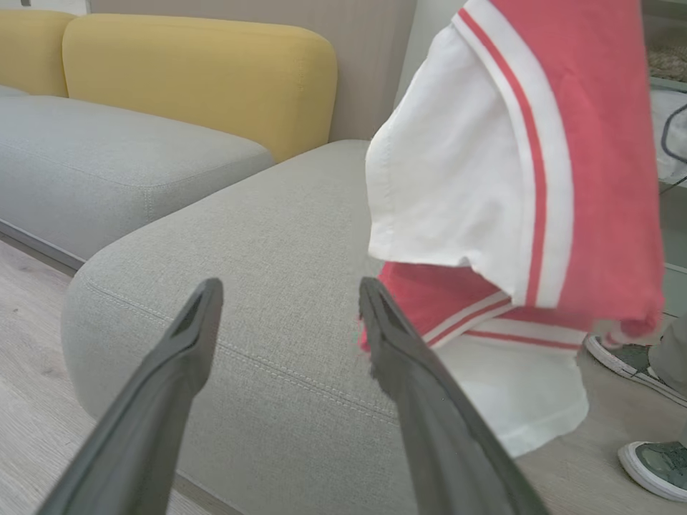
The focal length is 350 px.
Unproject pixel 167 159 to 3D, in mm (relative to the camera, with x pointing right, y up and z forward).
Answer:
(-415, 231, 774)

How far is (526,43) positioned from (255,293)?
328 mm

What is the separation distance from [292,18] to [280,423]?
4.467 ft

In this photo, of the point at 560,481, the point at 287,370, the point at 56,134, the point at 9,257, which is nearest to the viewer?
the point at 287,370

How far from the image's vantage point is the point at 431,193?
0.180 m

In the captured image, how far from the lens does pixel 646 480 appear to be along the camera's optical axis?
67.3 centimetres

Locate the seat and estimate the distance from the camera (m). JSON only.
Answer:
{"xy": [245, 242], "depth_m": 0.471}

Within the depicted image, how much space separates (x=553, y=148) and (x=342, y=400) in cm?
27.1

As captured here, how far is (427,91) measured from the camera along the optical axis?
0.568ft

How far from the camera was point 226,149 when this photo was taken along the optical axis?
93.6 centimetres

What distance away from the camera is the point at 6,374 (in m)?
0.600

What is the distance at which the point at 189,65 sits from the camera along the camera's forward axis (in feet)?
3.715

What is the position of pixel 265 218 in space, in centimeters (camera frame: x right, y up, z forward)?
(-12.5, 6.2, 54.5)

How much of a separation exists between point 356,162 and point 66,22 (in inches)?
58.74

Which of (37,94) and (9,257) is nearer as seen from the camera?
(9,257)

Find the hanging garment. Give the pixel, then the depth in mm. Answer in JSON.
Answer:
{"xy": [559, 144], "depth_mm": 146}

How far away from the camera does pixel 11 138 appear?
0.777 m

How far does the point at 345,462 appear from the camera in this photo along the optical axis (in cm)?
32.9

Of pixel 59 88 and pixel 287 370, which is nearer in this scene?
pixel 287 370
